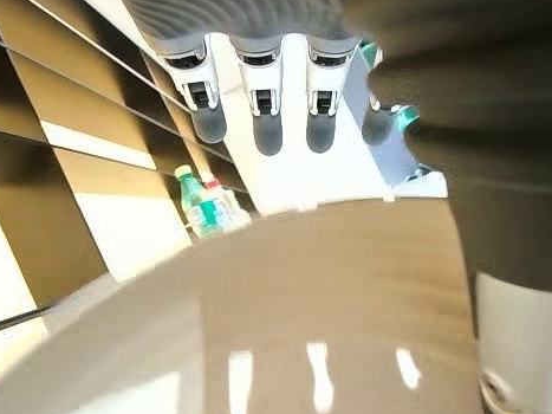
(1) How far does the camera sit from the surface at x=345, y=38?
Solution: ~11.2 centimeters
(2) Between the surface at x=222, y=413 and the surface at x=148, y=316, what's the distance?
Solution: ~3.6 centimeters
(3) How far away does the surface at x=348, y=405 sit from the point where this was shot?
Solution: ~10.2 centimeters
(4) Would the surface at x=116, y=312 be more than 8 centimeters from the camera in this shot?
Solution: yep
